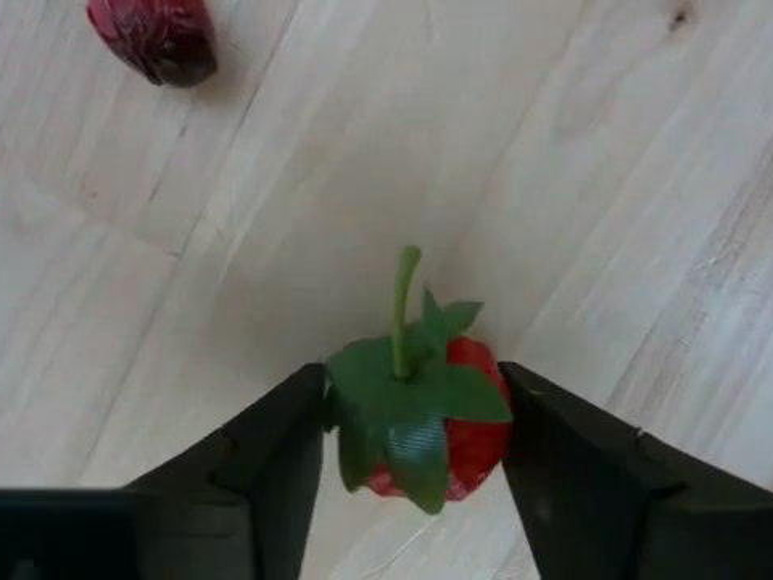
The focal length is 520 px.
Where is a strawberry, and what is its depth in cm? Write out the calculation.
Pixel: (155, 31)
Endpoints: (105, 43), (213, 43)
Size in pixels = 213 − 105 = 108 px
True size ≈ 1.8 cm
Depth = focal length × true size ÷ size in pixels = 520 × 1.8 ÷ 108 = 8.7 cm
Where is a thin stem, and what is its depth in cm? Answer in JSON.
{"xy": [413, 255], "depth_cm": 10.7}
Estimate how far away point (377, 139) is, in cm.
10.3
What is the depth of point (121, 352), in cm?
10.9
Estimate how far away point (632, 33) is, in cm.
10.1
